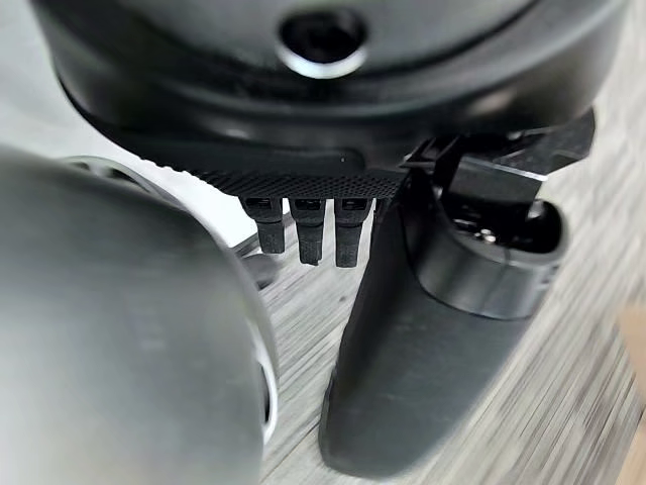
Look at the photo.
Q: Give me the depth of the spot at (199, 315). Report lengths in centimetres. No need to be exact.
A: Somewhere near 12 centimetres.
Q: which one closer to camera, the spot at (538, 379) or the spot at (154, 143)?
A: Going with the spot at (154, 143).
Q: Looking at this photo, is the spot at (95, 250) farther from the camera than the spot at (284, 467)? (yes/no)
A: No.
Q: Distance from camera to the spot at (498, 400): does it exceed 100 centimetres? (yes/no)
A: No.
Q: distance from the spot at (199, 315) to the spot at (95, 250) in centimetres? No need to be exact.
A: 4 centimetres or so.
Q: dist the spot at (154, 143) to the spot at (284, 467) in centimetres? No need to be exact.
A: Looks like 61 centimetres.
